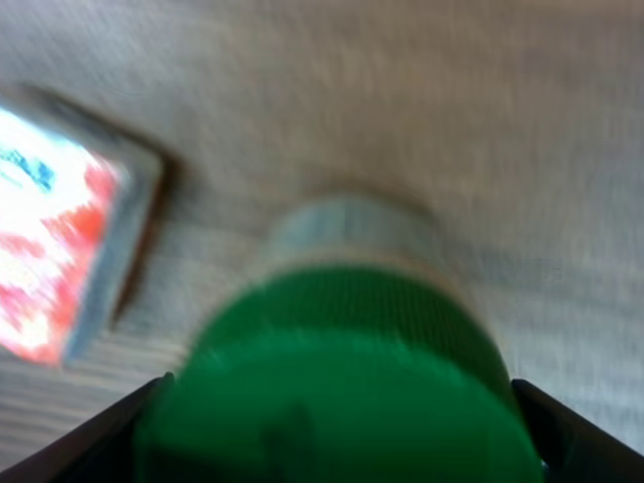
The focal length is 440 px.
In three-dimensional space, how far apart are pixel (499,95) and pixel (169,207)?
4.2 in
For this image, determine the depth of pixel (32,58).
5.3 in
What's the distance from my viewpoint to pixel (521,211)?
5.2 in
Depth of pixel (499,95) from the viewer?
4.8 in
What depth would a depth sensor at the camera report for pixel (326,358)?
2.5 in
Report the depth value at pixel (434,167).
5.1 in
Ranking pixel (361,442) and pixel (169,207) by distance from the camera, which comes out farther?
pixel (169,207)
